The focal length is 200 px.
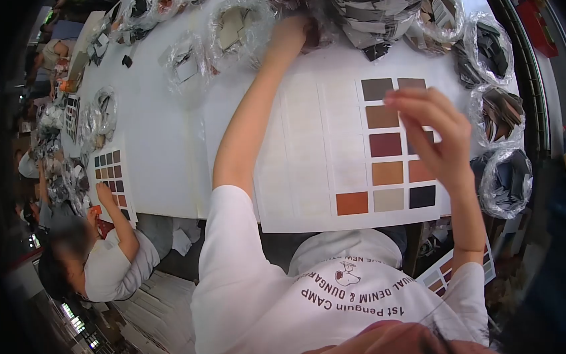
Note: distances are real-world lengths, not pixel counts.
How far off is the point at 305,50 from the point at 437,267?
0.87 m

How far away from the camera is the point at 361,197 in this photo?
41.0 centimetres

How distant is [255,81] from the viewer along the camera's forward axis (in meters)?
0.32

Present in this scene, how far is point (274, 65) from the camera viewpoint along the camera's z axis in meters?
0.31

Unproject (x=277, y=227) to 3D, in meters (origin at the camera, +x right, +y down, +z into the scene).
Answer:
(-0.014, 0.119, 0.470)

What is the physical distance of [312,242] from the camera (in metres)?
0.49

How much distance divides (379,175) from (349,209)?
9.8 centimetres

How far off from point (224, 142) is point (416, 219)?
0.43 m

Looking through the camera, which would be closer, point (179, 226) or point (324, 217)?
point (324, 217)

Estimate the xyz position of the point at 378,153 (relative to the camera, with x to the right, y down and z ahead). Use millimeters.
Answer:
(195, -50, 388)

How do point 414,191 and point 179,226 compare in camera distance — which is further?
point 179,226

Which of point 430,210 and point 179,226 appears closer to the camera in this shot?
point 430,210

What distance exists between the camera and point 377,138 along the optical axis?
38.4cm

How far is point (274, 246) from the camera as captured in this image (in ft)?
4.99

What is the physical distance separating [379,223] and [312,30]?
1.475ft

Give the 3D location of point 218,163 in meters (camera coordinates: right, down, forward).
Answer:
(-0.098, -0.021, 0.301)

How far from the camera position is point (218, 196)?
0.874 ft

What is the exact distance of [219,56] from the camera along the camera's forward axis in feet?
1.26

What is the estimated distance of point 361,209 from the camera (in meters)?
0.41

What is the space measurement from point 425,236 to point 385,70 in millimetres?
746

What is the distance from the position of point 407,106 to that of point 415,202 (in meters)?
0.31
